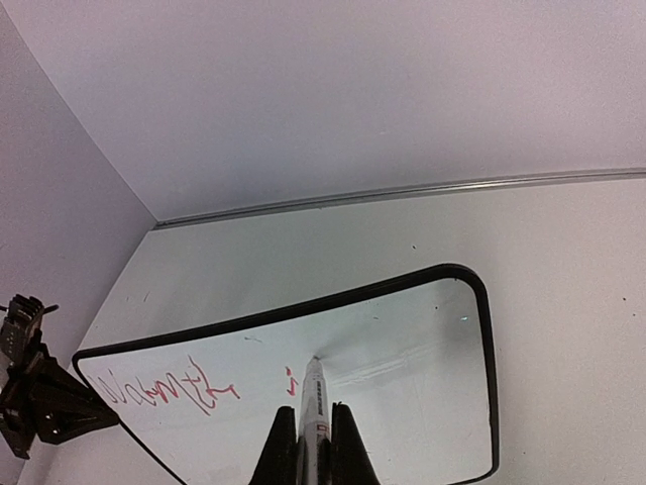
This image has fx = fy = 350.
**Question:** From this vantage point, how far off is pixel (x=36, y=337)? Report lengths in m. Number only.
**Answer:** 0.214

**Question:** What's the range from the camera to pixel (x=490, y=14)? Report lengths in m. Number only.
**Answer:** 0.318

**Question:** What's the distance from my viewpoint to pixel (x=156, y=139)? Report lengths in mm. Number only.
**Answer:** 621

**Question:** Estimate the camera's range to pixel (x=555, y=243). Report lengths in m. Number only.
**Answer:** 0.356

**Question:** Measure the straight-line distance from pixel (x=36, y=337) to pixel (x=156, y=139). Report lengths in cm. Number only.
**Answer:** 50.3

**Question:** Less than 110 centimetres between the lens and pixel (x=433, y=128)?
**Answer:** yes

